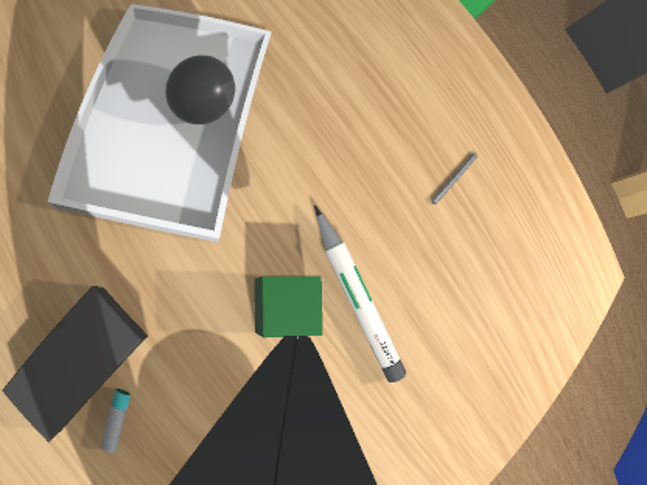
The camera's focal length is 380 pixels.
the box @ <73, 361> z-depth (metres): 0.180
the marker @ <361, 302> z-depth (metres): 0.254
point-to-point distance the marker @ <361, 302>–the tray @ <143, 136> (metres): 0.190
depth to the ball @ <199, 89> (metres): 0.208
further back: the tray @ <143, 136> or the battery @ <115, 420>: tray
